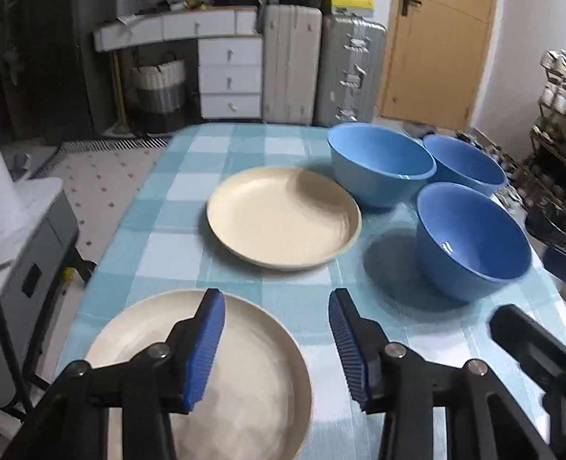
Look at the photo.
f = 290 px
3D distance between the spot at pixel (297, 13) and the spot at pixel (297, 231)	1.327 metres
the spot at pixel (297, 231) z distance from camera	0.373 metres
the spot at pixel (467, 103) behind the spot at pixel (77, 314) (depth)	1.679 metres
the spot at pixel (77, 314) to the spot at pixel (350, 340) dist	0.297 metres
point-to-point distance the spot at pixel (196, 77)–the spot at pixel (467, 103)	2.171 metres
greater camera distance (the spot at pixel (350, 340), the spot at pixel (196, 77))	the spot at pixel (196, 77)
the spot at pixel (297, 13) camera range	1.137 metres
